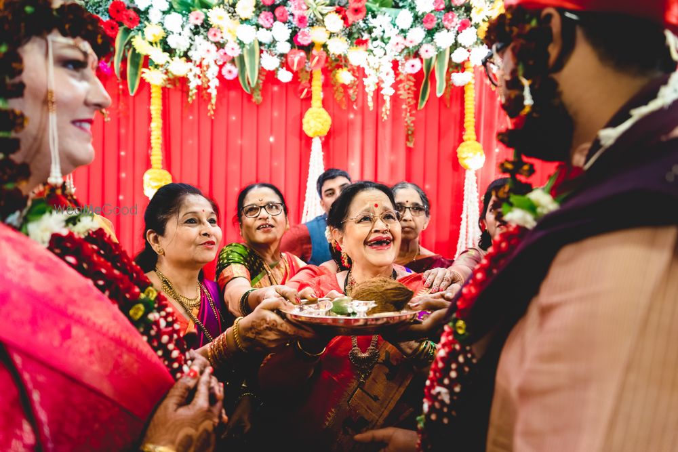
is the flower garland with red beads near [118, 282] thinner than 0.58 ft across
Reply YES or NO.
=> YES.
Who's closer to the camera, the flower garland with red beads near [118, 282] or the gold necklace near [188, 307]?
=> Between the gold necklace near [188, 307] and the flower garland with red beads near [118, 282], the nearer to the camera turns out to be the flower garland with red beads.
